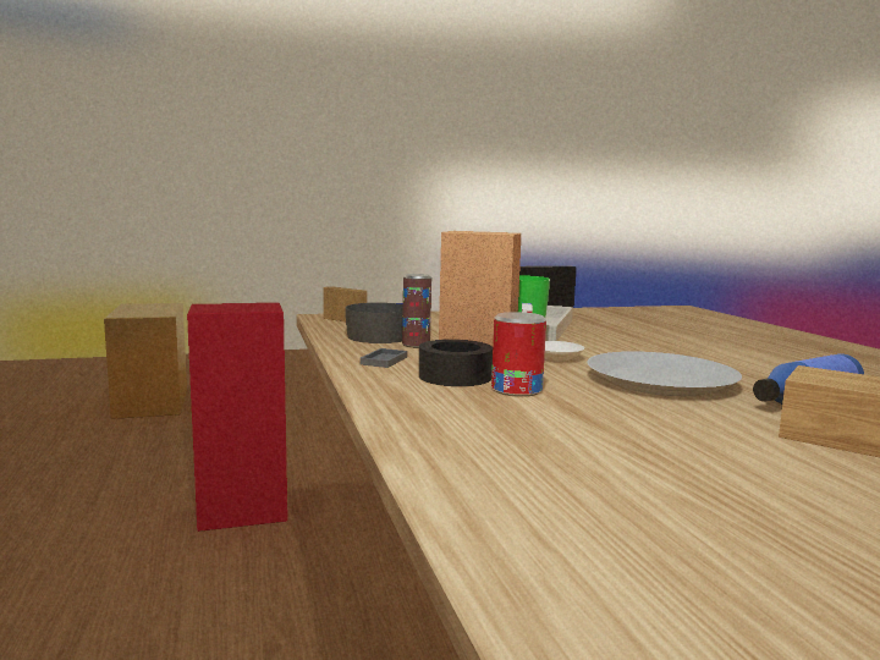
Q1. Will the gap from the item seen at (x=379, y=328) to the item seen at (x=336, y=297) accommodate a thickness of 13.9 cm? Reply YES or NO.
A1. NO

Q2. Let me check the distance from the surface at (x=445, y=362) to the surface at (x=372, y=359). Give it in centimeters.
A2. 16.3

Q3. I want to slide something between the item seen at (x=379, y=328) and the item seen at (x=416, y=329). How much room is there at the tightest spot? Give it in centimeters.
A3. 1.1

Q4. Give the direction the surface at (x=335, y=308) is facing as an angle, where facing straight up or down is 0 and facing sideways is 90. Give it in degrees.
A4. 90

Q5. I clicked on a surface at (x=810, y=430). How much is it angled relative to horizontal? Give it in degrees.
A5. 90

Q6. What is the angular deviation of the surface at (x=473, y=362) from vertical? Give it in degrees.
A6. 0

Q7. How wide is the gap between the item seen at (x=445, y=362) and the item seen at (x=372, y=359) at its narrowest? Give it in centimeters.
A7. 6.0

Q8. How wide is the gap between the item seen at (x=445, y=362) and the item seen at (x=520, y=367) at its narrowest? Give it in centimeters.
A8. 1.7

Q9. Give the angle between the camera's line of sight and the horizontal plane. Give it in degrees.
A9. 11

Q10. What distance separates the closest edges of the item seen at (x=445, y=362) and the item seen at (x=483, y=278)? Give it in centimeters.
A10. 2.3

